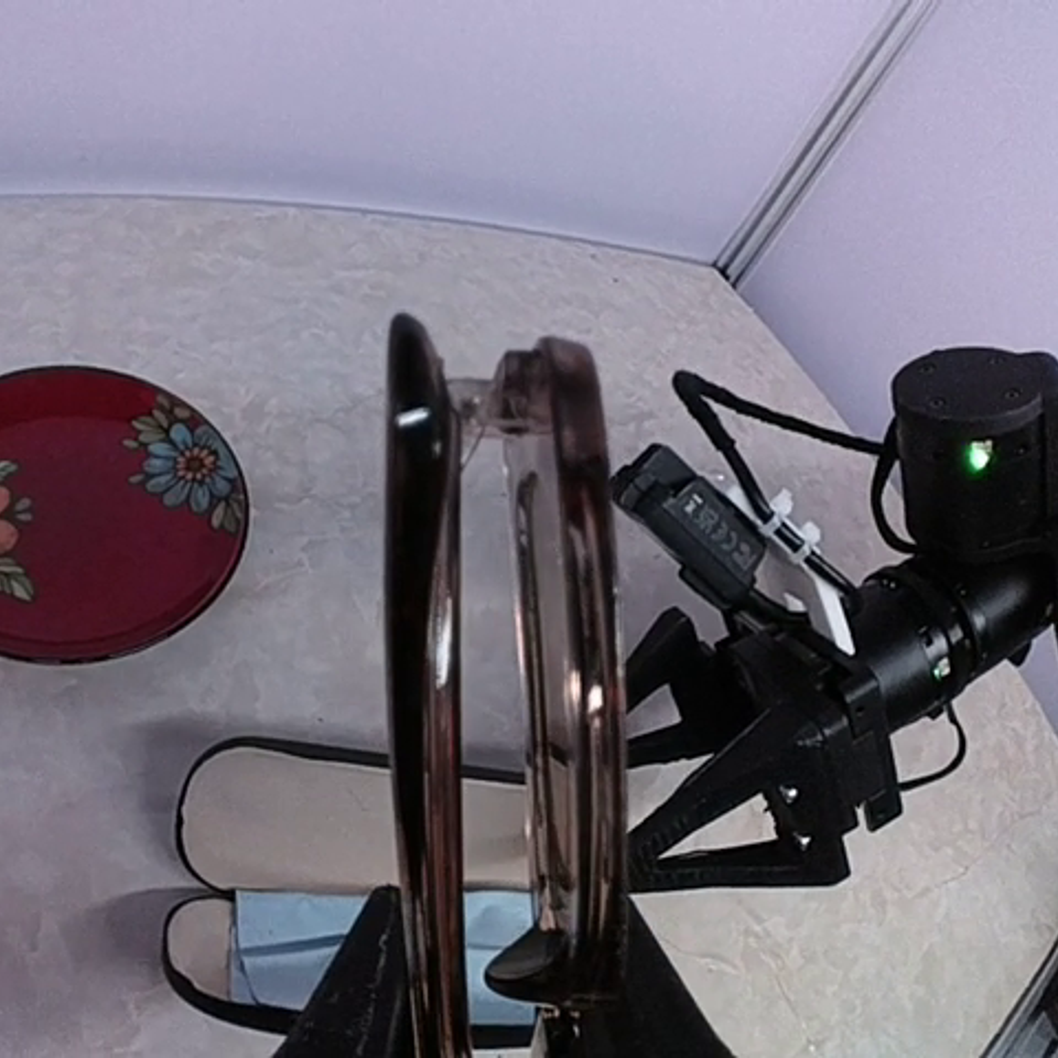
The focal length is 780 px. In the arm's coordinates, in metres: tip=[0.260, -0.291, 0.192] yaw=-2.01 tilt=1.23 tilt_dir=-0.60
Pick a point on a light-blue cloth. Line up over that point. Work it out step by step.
Light-blue cloth: at (287, 935)
Where the gripper would land: (266, 1024)
Gap right in the picture ≈ 0.002 m
Gap up in the picture ≈ 0.031 m
Picture right, in the arm's axes = (cos(yaw), sin(yaw)) = (cos(-2.01), sin(-2.01)) = (-0.425, -0.905)
Picture up, in the arm's axes = (-sin(yaw), cos(yaw)) = (0.905, -0.425)
Move = gap right · picture right + gap up · picture up = 0.002 · (-0.425, -0.905) + 0.031 · (0.905, -0.425) = (0.027, -0.015) m
Target = tip + move = (0.260, -0.291) + (0.027, -0.015) = (0.287, -0.306) m
Distance to move = √(0.027² + (-0.015)²) = 0.031 m
Lined up to begin with (within 0.02 m)? 0.031 ≥ 0.02, so no
